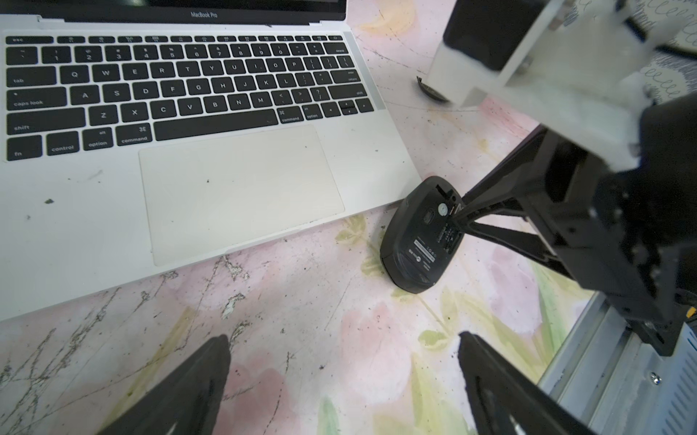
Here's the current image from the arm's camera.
depth from camera for the black mouse at column 418, row 241
Answer in a sentence. Answer: The camera is separated from the black mouse at column 418, row 241 by 190 mm.
What's the left-right and up-down distance between where the gripper is pointing and the metal rail at column 618, row 376? Answer in a sentence. Answer: Lining up the fingers on the metal rail at column 618, row 376 means moving them 259 mm to the right and 147 mm down.
Is the black mouse at column 418, row 241 on the left or right of the gripper as seen in the photo? Answer in a sentence. Answer: The lateral correction needed for the black mouse at column 418, row 241 is to the right.
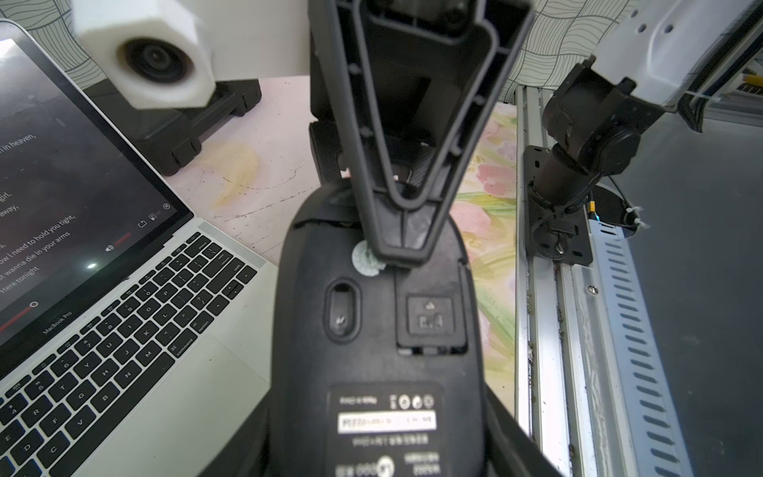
depth from camera for the mouse
Tell me briefly. Answer: The camera is separated from the mouse by 68 mm.
What's the left-right and up-down distance between where the gripper is pointing and the mouse? Answer in a sentence. Answer: Lining up the fingers on the mouse means moving them 2 mm to the left and 36 mm up.
